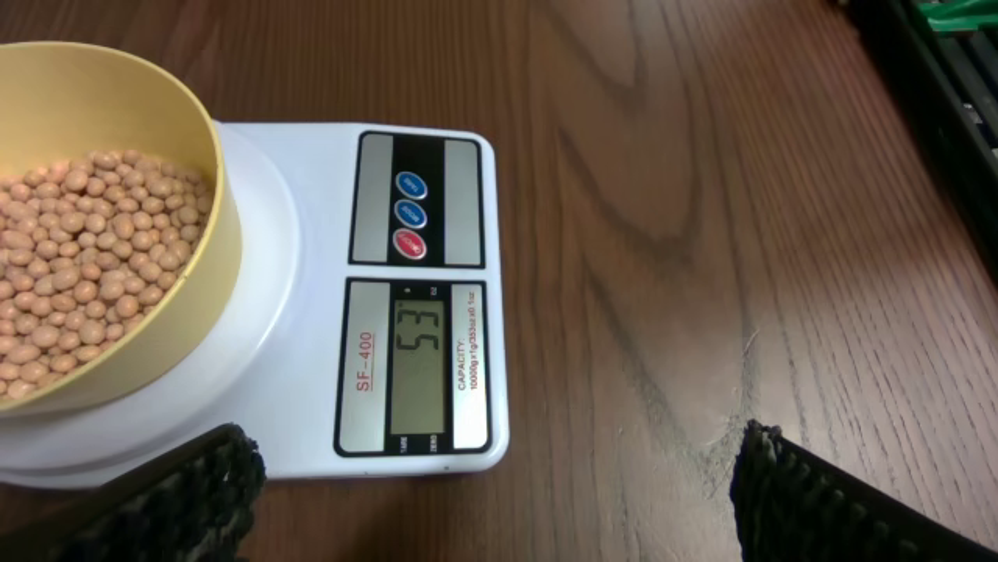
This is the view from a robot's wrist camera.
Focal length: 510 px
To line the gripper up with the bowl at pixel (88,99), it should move 14.4 cm left and 5.2 cm up.
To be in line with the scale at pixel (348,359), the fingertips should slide 5.6 cm left.
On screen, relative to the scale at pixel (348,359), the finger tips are lower.
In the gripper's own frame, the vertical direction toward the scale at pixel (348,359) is down.
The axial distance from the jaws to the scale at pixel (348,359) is 8.5 cm.
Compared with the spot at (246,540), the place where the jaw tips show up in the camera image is higher.
